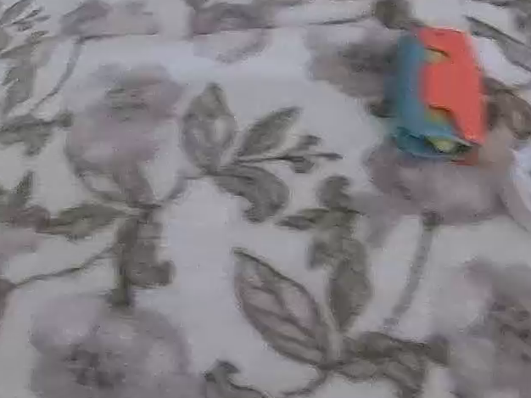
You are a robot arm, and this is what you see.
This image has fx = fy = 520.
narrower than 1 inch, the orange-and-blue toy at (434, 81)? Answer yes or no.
no
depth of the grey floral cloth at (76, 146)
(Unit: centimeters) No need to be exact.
23 centimeters
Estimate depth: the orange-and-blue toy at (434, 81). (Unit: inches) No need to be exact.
9 inches
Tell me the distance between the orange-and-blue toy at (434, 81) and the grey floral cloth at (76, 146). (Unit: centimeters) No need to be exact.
18 centimeters
